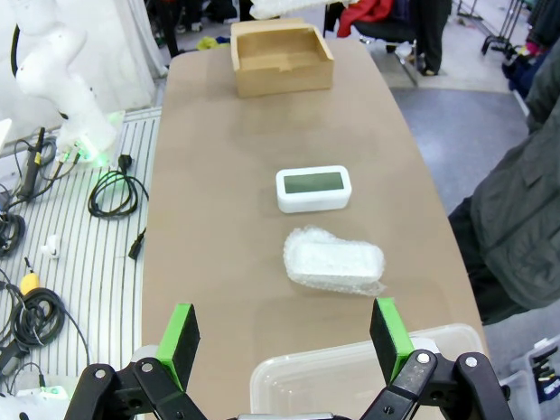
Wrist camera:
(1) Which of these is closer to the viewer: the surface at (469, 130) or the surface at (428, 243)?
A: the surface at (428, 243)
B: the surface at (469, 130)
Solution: A
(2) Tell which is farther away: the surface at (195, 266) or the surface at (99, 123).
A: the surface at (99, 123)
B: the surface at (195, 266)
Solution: A
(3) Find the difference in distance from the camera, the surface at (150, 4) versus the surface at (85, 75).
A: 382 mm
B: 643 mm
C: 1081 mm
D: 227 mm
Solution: A
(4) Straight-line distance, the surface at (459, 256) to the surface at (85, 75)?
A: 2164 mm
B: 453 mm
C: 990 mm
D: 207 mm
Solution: A
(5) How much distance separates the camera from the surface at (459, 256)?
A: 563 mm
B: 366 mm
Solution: A
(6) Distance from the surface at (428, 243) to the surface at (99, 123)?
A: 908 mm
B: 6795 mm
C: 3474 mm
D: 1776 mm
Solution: A
